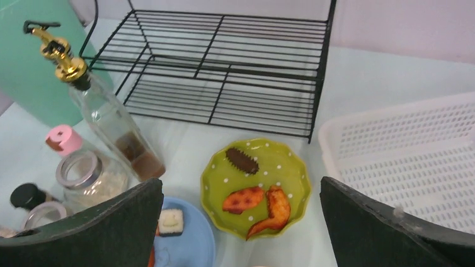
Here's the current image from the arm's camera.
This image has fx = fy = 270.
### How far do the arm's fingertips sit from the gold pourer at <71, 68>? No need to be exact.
0.28 metres

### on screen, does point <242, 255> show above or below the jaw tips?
below

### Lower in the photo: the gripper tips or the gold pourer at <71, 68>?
the gripper tips

